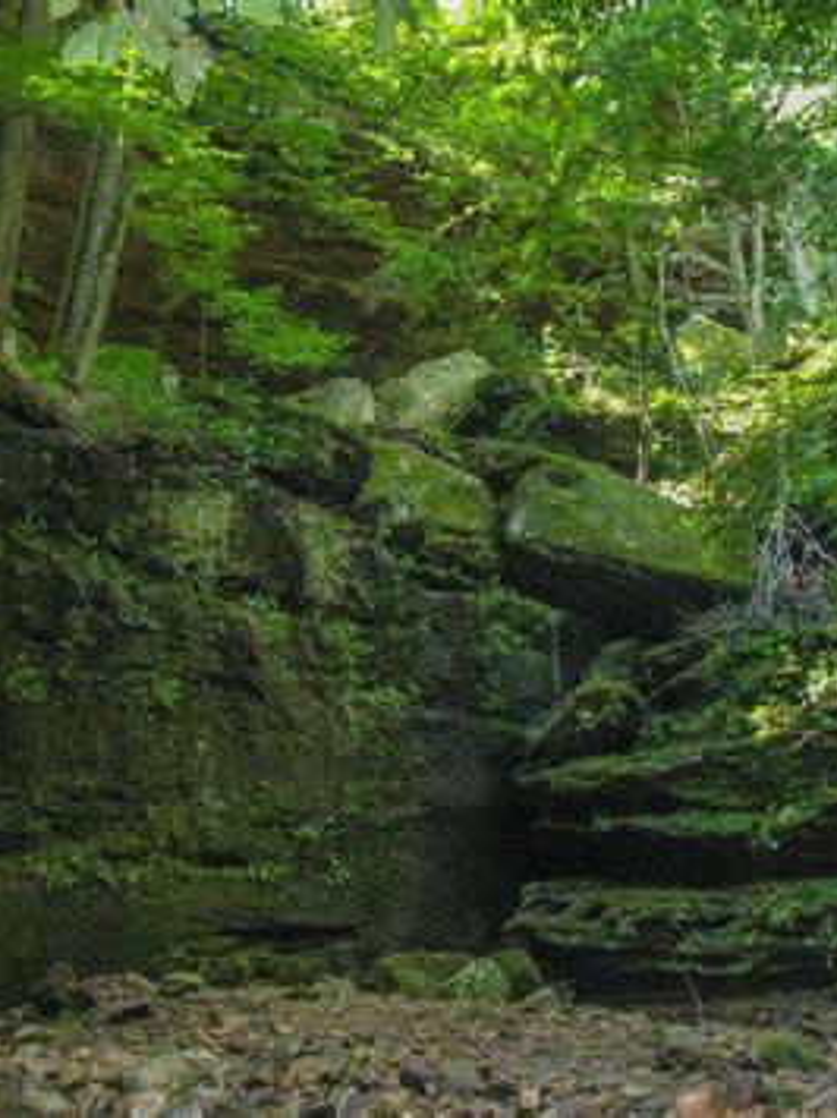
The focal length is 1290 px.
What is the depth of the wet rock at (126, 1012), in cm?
751.4
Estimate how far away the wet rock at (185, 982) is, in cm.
857.0
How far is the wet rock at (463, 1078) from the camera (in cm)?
603.1
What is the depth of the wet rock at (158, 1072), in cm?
614.1
